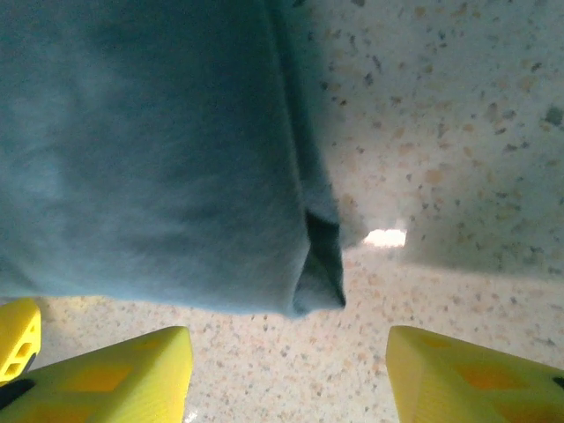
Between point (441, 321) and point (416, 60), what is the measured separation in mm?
80

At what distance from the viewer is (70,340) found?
0.241 m

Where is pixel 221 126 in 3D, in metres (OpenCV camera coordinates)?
(-0.016, -0.023, 0.088)

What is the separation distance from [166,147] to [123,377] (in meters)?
0.059

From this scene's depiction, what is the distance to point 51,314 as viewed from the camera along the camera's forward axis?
0.230 meters

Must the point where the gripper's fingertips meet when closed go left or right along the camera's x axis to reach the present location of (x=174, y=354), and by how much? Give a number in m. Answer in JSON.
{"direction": "left", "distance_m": 0.027}

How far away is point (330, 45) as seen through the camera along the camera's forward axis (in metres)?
0.081

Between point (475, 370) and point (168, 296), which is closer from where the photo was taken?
point (475, 370)

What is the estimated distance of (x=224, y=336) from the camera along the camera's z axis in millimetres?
163

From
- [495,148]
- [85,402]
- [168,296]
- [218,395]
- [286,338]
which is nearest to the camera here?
[85,402]

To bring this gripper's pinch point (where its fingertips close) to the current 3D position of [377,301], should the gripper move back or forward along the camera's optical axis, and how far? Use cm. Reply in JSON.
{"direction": "forward", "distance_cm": 2.4}

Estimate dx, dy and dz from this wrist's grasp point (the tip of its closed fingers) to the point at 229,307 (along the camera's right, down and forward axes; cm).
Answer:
(-1.9, -0.4, 2.2)

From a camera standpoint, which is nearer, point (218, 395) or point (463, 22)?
point (463, 22)

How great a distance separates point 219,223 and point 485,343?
92 millimetres

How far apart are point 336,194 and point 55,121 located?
91 mm

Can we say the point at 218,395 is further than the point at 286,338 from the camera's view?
Yes

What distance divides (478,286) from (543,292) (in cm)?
1.6

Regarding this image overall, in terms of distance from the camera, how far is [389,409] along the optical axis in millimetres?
145

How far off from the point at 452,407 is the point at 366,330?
67mm

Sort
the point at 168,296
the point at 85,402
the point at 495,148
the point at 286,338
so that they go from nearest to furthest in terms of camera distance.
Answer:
1. the point at 85,402
2. the point at 495,148
3. the point at 168,296
4. the point at 286,338

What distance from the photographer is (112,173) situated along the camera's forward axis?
4.28 inches

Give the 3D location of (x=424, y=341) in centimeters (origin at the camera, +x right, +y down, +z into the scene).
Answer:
(3.2, 2.9, 7.8)

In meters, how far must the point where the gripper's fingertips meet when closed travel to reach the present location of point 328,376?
0.069

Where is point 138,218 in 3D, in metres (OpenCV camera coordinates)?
(-0.047, 0.001, 0.112)

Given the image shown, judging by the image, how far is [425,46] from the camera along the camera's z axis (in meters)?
0.074

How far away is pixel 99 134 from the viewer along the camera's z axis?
10.4 cm

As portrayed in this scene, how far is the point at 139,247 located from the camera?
0.387 feet
